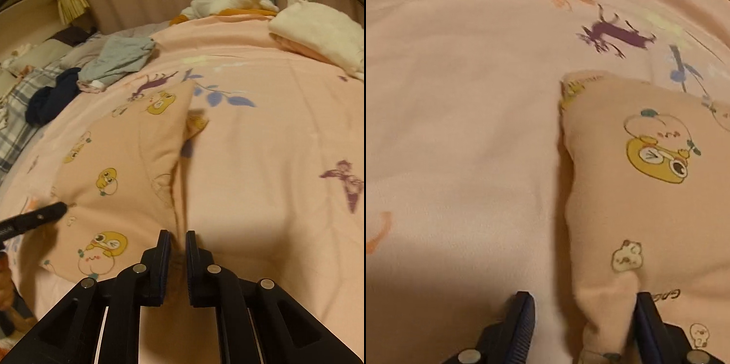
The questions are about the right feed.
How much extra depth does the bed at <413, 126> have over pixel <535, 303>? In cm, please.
3.1
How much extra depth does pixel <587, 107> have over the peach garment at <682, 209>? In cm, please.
3.7
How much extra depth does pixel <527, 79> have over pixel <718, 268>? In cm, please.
7.6
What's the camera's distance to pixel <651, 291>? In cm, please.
10.5
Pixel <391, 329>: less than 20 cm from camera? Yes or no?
Yes.
